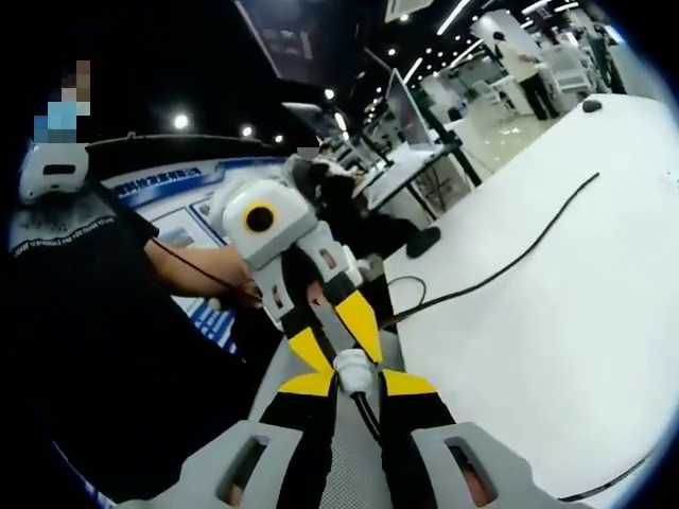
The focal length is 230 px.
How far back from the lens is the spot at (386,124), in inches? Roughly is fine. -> 182 in, roughly.
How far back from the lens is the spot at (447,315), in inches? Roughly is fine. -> 13 in, roughly.
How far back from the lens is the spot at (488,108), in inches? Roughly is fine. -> 123 in, roughly.
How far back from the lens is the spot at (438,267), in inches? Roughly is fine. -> 17 in, roughly.
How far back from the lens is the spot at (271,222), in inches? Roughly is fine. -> 7 in, roughly.
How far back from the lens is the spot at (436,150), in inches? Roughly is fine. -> 19 in, roughly.
